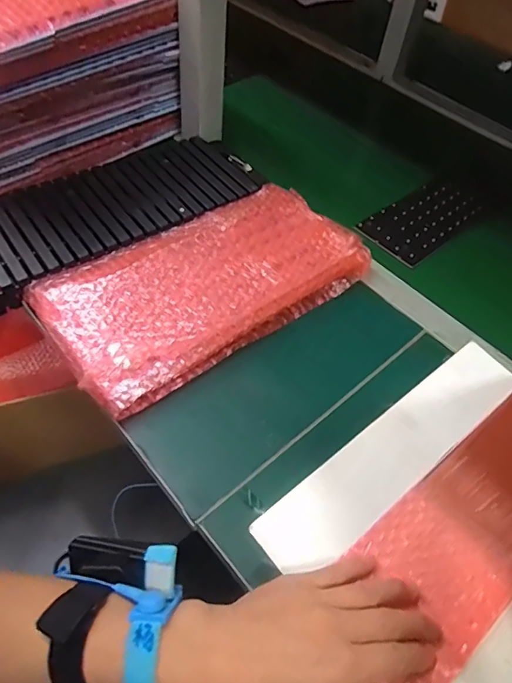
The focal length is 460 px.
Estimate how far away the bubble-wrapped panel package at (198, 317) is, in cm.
47.5
